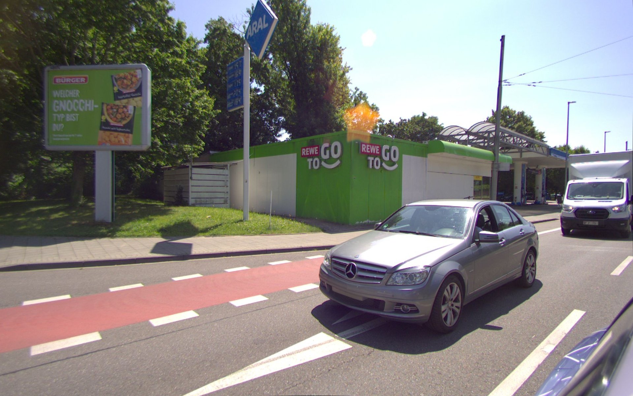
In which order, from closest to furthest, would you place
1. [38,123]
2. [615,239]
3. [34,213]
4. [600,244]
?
[600,244] → [615,239] → [38,123] → [34,213]

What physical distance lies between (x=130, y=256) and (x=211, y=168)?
40.8 ft

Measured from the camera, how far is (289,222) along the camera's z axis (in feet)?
41.6

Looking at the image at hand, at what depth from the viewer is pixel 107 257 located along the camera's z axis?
7322mm

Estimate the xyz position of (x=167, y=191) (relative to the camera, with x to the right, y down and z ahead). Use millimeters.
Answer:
(-8441, -134, 19064)

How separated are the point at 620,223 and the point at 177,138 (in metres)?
16.9

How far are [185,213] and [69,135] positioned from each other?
4.70 metres

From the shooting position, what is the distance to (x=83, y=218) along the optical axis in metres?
11.9

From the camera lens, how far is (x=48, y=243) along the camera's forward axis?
874 centimetres

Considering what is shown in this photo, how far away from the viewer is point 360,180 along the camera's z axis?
1361 centimetres

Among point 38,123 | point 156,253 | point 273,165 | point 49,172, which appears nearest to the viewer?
point 156,253

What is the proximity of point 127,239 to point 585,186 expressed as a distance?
1820cm

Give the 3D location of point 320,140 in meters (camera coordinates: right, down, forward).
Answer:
(0.37, -2.30, 14.62)

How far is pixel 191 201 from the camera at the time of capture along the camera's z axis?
54.1ft

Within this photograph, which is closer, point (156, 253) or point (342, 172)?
point (156, 253)

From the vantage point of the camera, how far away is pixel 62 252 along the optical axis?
771 cm

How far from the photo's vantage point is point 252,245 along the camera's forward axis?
8.85 m

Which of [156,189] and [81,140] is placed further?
[156,189]

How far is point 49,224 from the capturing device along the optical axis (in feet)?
35.6

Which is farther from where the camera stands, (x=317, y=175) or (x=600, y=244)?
(x=317, y=175)

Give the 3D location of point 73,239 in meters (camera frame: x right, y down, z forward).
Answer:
(-6.82, 1.24, 9.35)

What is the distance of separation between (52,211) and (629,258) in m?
19.2

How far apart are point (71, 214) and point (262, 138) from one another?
1748cm
